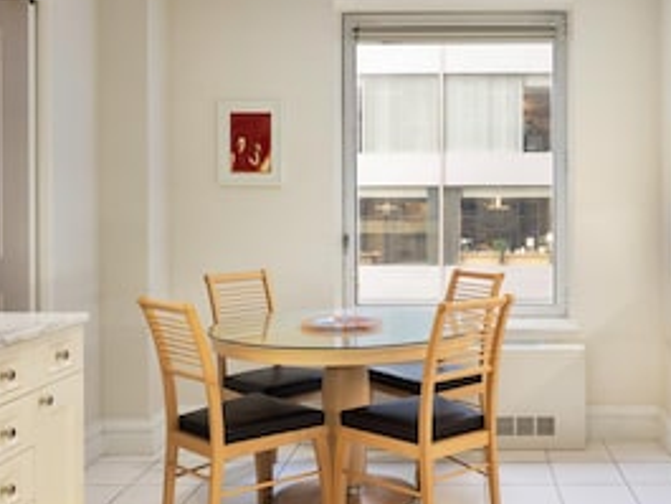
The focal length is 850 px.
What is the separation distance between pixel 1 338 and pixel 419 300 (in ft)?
8.89

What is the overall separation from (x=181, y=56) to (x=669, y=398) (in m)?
3.18

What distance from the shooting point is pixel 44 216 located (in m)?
4.02

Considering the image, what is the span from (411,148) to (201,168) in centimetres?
114

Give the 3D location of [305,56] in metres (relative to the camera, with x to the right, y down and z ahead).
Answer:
(-0.14, -1.05, 4.68)

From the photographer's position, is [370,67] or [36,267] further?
[370,67]

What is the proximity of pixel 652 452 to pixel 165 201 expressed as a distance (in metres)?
2.88

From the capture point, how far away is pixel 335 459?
3.29 m

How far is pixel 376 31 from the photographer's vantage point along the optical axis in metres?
4.72

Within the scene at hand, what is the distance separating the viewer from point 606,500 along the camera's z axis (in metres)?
3.55

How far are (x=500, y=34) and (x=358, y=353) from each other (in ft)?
7.54

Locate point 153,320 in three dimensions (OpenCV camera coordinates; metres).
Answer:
(-0.64, 0.25, 3.22)

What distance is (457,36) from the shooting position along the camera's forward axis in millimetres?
4653

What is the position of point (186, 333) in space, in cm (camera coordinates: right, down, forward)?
(-52, 29, 318)

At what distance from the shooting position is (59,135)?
4126mm

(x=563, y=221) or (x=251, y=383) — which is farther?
(x=563, y=221)

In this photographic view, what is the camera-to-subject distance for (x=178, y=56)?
476cm

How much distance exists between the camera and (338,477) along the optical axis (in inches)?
129

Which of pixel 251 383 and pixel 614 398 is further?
pixel 614 398

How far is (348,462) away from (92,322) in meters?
1.69

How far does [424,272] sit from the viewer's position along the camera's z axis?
4797 millimetres
